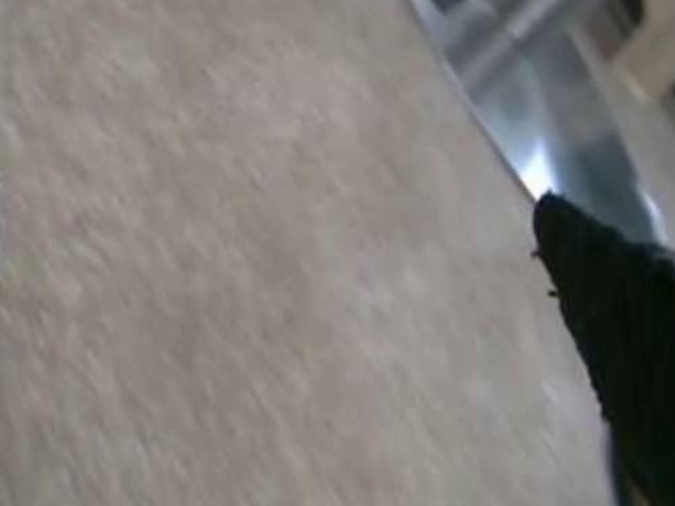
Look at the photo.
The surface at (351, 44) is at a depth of 18.8 inches.
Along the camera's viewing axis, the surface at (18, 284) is 8.3 inches out.
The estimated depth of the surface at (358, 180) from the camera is 15.9 inches.
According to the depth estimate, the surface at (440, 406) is 14.4 inches from the camera.
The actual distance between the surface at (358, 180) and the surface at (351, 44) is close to 4.2 inches.
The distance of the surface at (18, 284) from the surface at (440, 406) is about 9.0 inches.
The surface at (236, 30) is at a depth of 14.8 inches.
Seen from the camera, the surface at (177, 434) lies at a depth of 9.3 inches.
